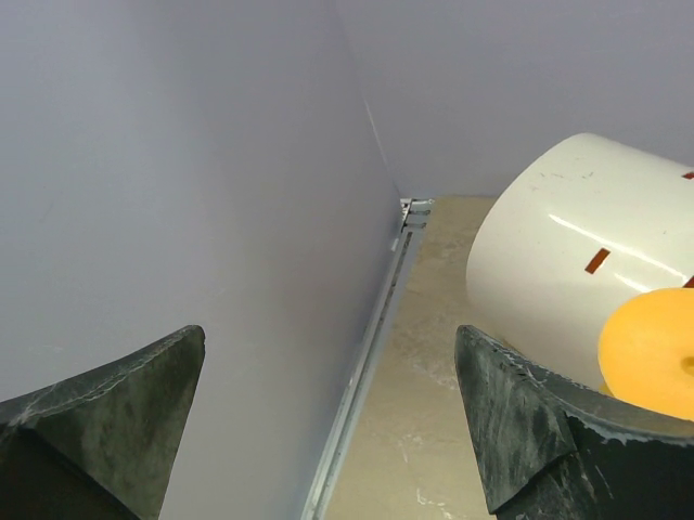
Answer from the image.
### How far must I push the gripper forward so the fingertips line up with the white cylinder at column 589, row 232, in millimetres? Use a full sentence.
Looking down the gripper's axis, the fingertips are behind the white cylinder at column 589, row 232 by 167 millimetres.

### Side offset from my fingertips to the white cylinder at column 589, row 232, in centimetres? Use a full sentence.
The left-right offset of the white cylinder at column 589, row 232 with respect to the end effector is 20.3 centimetres to the right.

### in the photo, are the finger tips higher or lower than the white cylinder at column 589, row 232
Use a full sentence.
The finger tips are lower in the photo.

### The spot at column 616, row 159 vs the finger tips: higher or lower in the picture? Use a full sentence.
In the picture, the spot at column 616, row 159 appears higher than the finger tips.

